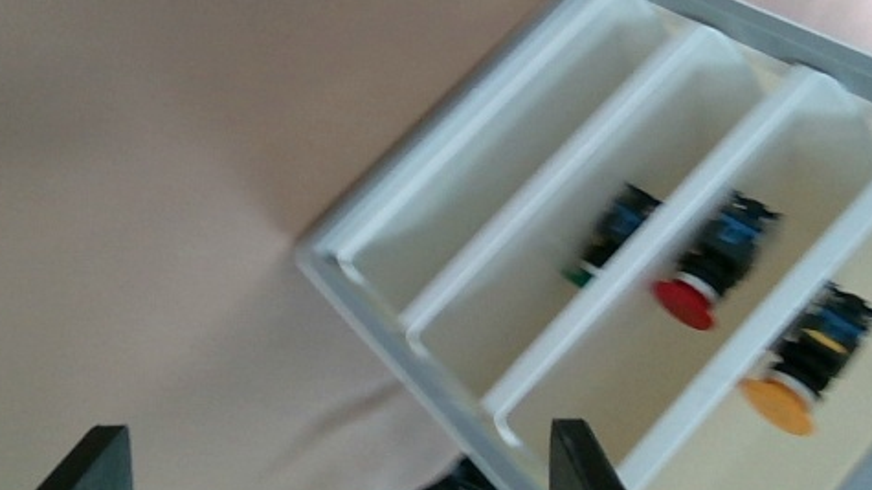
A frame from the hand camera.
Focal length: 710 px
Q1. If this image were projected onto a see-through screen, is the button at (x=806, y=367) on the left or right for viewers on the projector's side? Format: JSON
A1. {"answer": "right"}

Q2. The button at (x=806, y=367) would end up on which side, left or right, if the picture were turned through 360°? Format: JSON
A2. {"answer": "right"}

